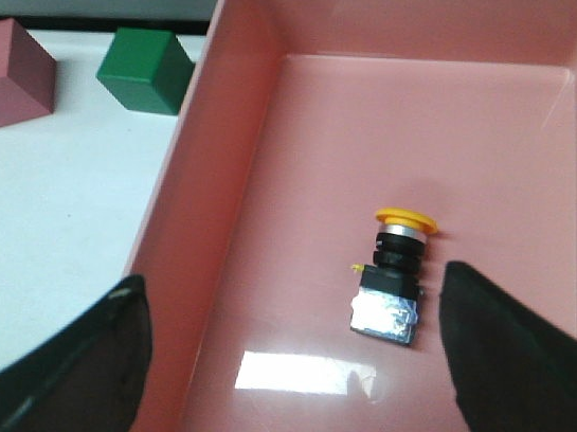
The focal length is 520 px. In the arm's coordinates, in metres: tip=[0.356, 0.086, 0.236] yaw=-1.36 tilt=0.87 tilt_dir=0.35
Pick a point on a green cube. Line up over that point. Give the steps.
Green cube: at (146, 69)
Going straight down, the gripper lands at: (362, 397)
Gap right in the image ≈ -0.136 m
Gap up in the image ≈ 0.217 m
Image right, in the arm's axes = (cos(yaw), sin(yaw)) = (cos(-1.36), sin(-1.36)) = (0.209, -0.978)
Image up, in the arm's axes = (-sin(yaw), cos(yaw)) = (0.978, 0.209)
Move = gap right · image right + gap up · image up = -0.136 · (0.209, -0.978) + 0.217 · (0.978, 0.209) = (0.184, 0.178) m
Target = tip + move = (0.356, 0.086) + (0.184, 0.178) = (0.540, 0.264) m
Distance to move = √(0.184² + 0.178²) = 0.256 m
Lined up to begin with (within 0.02 m)? 0.256 ≥ 0.02, so no
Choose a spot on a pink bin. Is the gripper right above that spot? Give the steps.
Pink bin: at (452, 87)
Going straight down, the gripper lands at: (362, 397)
Gap right in the image ≈ 0.080 m
Gap up in the image ≈ 0.199 m
Image right, in the arm's axes = (cos(yaw), sin(yaw)) = (cos(-1.36), sin(-1.36)) = (0.209, -0.978)
Image up, in the arm's axes = (-sin(yaw), cos(yaw)) = (0.978, 0.209)
Move = gap right · image right + gap up · image up = 0.080 · (0.209, -0.978) + 0.199 · (0.978, 0.209) = (0.211, -0.037) m
Target = tip + move = (0.356, 0.086) + (0.211, -0.037) = (0.567, 0.049) m
Distance to move = √(0.211² + (-0.037)²) = 0.214 m
Lined up (within 0.02 m)? 0.214 ≥ 0.02, so no
